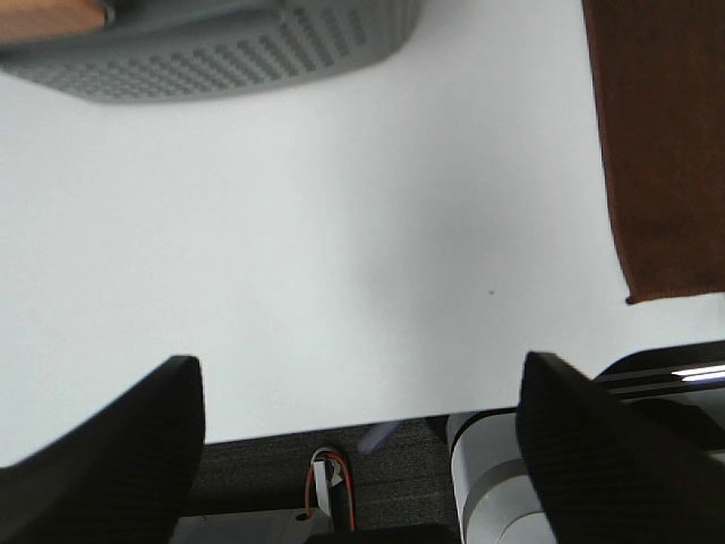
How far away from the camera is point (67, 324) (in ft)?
1.207

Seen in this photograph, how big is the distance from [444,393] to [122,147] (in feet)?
0.845

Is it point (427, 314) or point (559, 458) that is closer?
point (559, 458)

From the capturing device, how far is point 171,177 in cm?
36.1

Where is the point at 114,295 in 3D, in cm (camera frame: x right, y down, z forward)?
(-15.9, 3.1, 36.5)

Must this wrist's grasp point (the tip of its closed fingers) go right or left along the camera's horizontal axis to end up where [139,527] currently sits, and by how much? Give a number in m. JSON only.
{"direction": "left", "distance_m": 0.035}

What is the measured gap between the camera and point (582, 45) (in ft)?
1.101

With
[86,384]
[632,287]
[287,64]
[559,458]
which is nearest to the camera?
[559,458]

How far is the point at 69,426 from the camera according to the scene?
369 millimetres

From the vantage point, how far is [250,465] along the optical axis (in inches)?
41.40

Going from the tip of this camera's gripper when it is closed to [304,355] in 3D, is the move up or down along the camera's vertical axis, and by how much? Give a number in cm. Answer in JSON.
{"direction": "down", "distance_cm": 3.7}

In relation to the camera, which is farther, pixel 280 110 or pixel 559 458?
pixel 280 110

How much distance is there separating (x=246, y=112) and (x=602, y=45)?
219 mm

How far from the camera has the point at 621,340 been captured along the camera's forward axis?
0.333m

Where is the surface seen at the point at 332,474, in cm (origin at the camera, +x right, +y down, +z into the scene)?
(-5.0, 40.7, 100.6)

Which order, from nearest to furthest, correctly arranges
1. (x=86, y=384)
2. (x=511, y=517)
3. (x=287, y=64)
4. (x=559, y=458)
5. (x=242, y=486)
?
(x=559, y=458) < (x=287, y=64) < (x=86, y=384) < (x=511, y=517) < (x=242, y=486)

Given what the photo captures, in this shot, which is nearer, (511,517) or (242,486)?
(511,517)

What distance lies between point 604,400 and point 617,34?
0.302 m

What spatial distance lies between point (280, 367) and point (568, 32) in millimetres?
269

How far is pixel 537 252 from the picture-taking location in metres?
0.338

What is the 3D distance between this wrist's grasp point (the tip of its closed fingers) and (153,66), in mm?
211

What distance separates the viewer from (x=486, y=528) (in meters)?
0.526

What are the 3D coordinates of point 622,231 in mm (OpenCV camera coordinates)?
(155, -9, 332)

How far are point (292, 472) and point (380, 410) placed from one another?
30.59 inches

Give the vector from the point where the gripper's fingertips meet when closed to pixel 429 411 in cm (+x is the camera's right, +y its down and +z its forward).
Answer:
(4.3, 7.0, 22.4)

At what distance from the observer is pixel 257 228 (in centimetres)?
35.6

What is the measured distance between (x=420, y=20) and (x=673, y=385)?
0.582m
